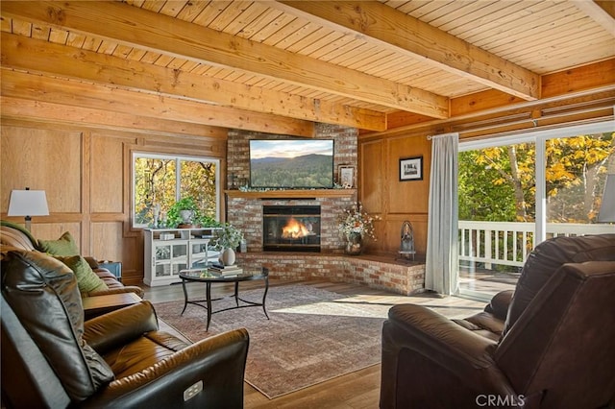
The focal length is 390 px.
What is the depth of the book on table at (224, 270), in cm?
396.7
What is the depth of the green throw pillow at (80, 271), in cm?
285.9
